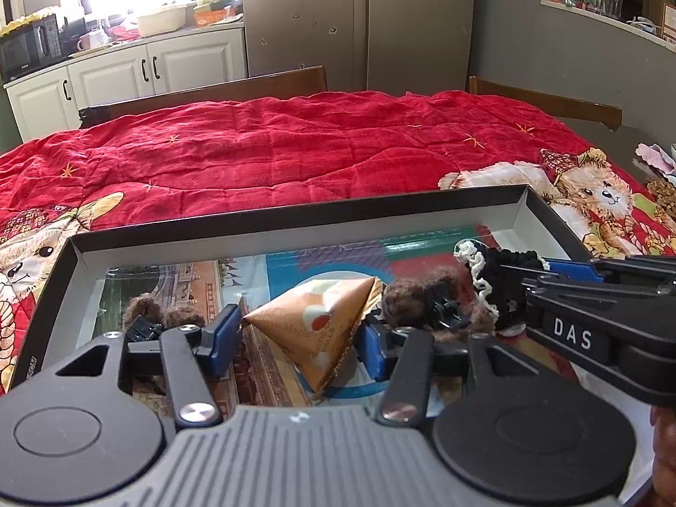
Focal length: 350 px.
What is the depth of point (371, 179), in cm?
29.4
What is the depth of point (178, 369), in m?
0.079
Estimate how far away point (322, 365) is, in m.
0.132
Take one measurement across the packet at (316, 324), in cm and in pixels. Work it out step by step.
Actual size ~ 4.7 cm
Opposite edges: (285, 353), (369, 277)
Apparent size = sqrt((369 - 285)**2 + (353 - 277)**2) = 113 px
